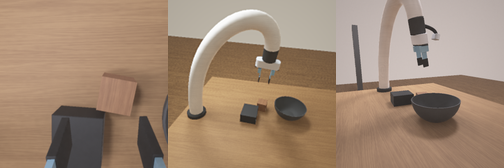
Between the block at 116,94 and pixel 107,42, which is at greater depth?
pixel 107,42
Tell me the distance from the viewpoint to the box at 83,135.
250 millimeters
Work out how far the block at 116,94 is from the box at 83,135.
81 millimeters
So how far away from us is pixel 119,143 in this picture?
291 millimeters
Which one is deeper in the image, pixel 2,136 or pixel 105,61?
pixel 2,136
